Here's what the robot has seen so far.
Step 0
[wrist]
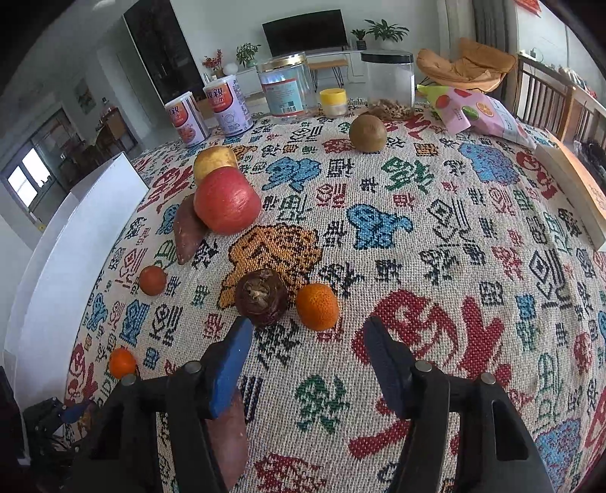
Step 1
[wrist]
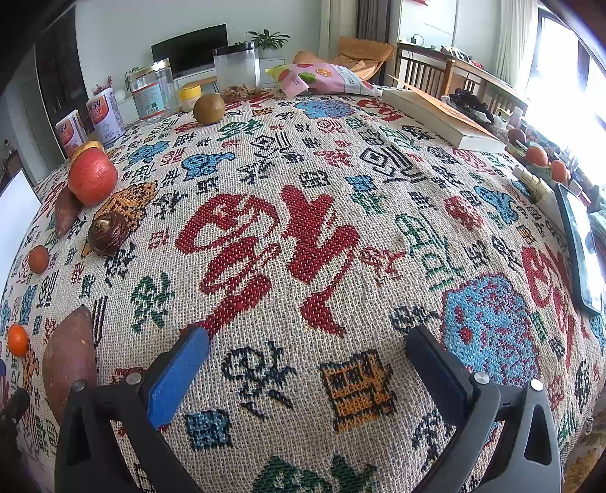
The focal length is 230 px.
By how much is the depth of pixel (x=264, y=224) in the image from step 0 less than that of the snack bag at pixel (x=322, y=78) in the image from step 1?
8.6 centimetres
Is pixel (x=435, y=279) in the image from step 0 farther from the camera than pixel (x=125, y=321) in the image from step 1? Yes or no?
Yes
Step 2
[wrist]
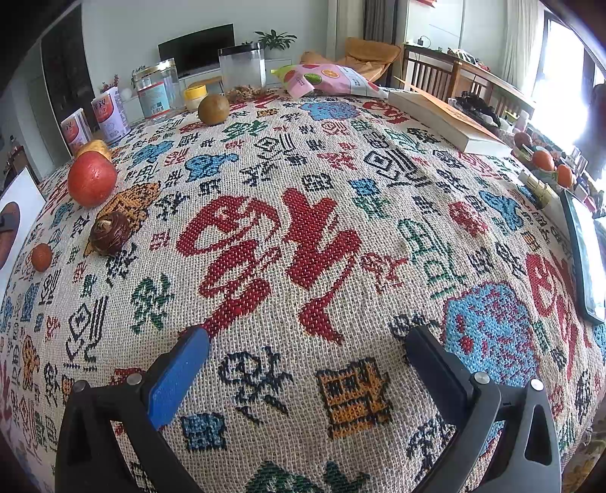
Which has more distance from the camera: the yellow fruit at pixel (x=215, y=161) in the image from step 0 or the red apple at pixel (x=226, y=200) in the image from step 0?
The yellow fruit
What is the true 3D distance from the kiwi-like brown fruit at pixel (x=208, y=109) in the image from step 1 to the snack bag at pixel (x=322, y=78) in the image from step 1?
Around 20.5 centimetres
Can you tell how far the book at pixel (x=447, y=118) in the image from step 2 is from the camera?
Around 24.5 centimetres
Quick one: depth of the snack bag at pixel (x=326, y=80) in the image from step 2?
Around 31.2 centimetres
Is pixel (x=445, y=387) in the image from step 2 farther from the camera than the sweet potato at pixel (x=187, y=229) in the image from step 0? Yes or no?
No
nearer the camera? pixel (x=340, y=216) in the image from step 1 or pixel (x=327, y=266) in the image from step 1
Pixel (x=327, y=266) in the image from step 1
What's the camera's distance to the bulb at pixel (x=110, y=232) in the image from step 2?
Around 13.3 centimetres
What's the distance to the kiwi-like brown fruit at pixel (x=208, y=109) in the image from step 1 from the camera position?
Around 25.0 centimetres
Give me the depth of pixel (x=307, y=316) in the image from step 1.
Around 11.6 centimetres
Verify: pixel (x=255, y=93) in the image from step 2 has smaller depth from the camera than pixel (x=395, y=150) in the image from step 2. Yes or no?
No
